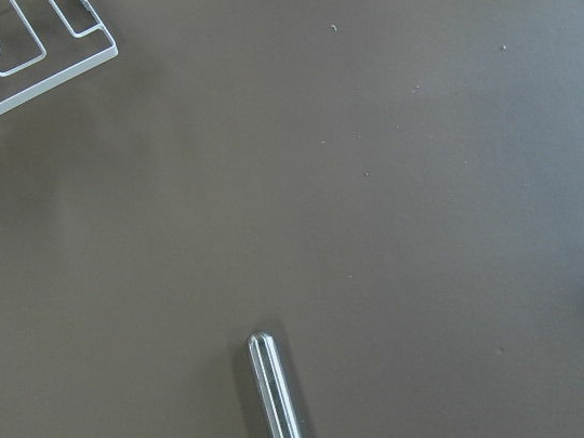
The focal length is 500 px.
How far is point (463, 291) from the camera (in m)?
0.437
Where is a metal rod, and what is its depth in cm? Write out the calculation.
Pixel: (270, 379)
Edge pixels: (262, 401), (289, 393)
Apparent size = sqrt((289 - 262)^2 + (401 - 393)^2) = 28 px
Real size: about 2.1 cm
Depth = focal length * real size / apparent size = 500 * 2.1 / 28 = 37.5 cm
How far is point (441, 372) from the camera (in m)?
0.416
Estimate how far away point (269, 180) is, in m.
0.446
